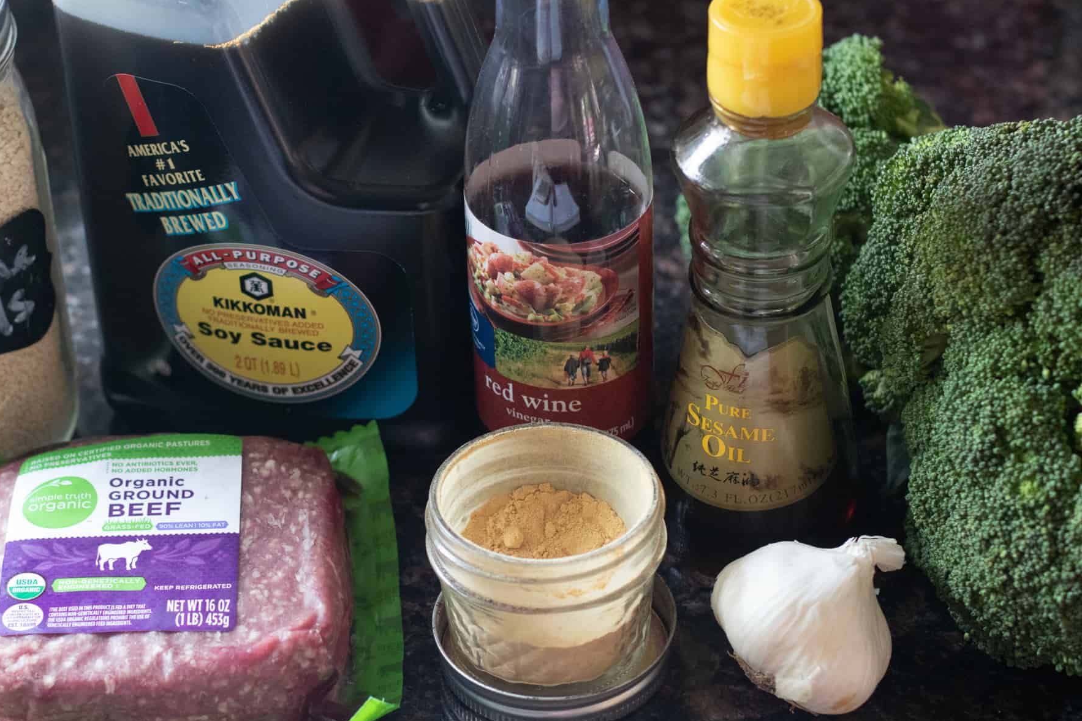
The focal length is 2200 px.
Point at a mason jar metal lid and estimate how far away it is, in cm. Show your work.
Pixel: (562, 698)
Endpoints: (456, 695), (662, 668)
Size in the image = sqrt((662 - 456)^2 + (695 - 668)^2) = 208 px
True size: about 6.2 cm
Depth = focal length * true size / size in the image = 2200 * 6.2 / 208 = 65.6 cm
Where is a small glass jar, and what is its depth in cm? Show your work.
Pixel: (548, 591)
Endpoints: (545, 426), (548, 683)
Size in the image = sqrt((548 - 545)^2 + (683 - 426)^2) = 257 px
True size: about 7.6 cm
Depth = focal length * true size / size in the image = 2200 * 7.6 / 257 = 65.1 cm
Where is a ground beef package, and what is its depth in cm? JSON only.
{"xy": [170, 611], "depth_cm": 64.2}
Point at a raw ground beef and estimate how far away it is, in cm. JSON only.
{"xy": [184, 662], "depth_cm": 63.2}
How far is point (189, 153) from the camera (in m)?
0.694
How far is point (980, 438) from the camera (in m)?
0.634
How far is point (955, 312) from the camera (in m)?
0.646
